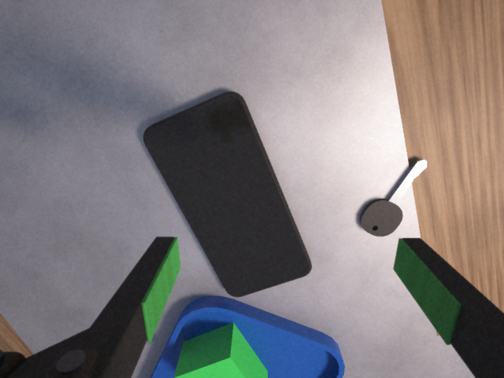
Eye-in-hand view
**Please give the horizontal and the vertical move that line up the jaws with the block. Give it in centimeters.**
left by 4 and down by 14

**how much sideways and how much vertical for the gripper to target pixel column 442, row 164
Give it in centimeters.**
right by 11 and up by 0

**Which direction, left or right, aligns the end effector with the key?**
right

